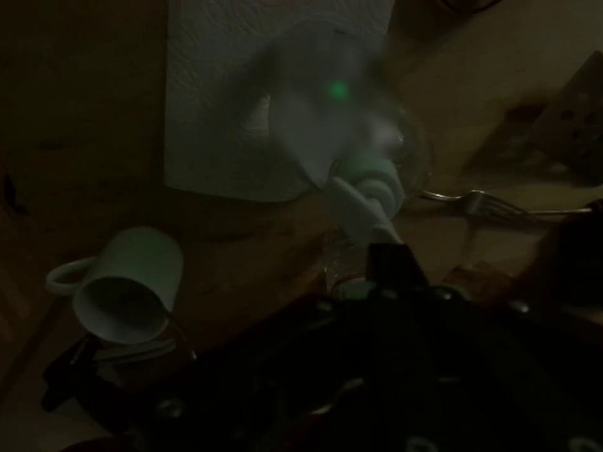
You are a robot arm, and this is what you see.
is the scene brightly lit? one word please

no

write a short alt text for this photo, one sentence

a dim view from above of a white mug lying on its side, a clear pump bottle, a paper towel and a fork.

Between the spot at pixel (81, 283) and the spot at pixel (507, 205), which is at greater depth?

spot at pixel (507, 205)

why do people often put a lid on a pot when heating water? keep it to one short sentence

it traps heat so the water boils faster.

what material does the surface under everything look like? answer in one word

wood

